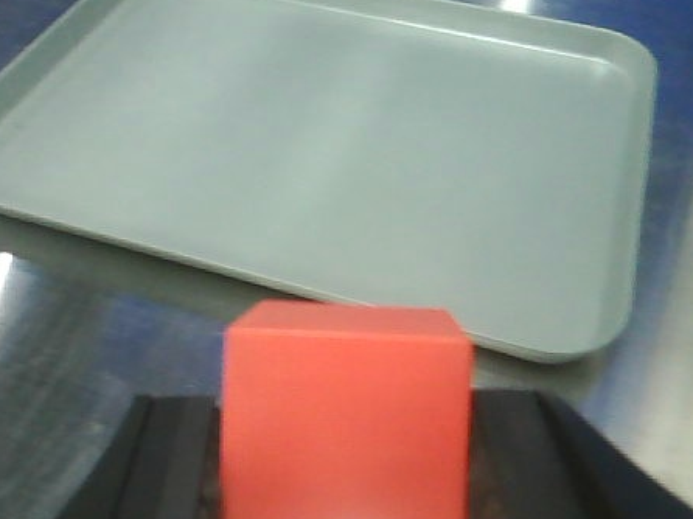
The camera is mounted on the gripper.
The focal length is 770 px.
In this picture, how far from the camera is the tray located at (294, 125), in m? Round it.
0.42 metres
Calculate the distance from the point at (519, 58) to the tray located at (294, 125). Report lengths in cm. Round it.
14 centimetres
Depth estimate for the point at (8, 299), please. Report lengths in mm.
351 millimetres
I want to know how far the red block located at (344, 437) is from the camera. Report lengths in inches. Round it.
4 inches
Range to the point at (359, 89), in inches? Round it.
17 inches
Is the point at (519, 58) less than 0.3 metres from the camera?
nope
